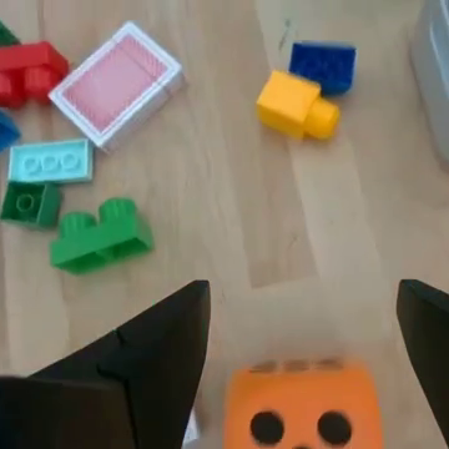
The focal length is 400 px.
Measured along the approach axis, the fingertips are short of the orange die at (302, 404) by 0.057 m.
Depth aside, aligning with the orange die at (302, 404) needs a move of 0.008 m to the right and 0.094 m down.
